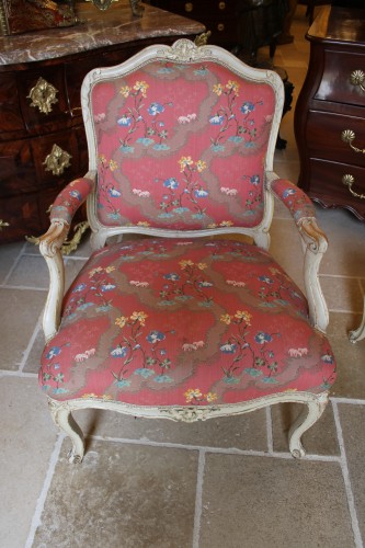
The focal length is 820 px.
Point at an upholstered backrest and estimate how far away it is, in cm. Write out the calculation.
Location: (182, 139)
Edges: (90, 161), (278, 115)
Size in pixels = √((278 - 90)² + (161 - 115)²) = 194 px
Actual size ≈ 52.0 cm
Distance = focal length · actual size / size in pixels = 820 · 52.0 / 194 = 219.8 cm
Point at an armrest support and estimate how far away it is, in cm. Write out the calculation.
Location: (55, 248)
Edges: (46, 340), (72, 182)
Size in pixels = √((72 - 46)² + (340 - 182)²) = 160 px
Actual size ≈ 39.9 cm
Distance = focal length · actual size / size in pixels = 820 · 39.9 / 160 = 204.5 cm
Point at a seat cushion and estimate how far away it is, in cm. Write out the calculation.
Location: (184, 328)
Edges: (59, 330), (322, 334)
Size in pixels = √((322 - 59)² + (334 - 330)²) = 263 px
Actual size ≈ 63.1 cm
Distance = focal length · actual size / size in pixels = 820 · 63.1 / 263 = 196.7 cm
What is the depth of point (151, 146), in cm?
219.5
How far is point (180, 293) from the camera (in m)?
2.060
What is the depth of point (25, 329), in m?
2.664
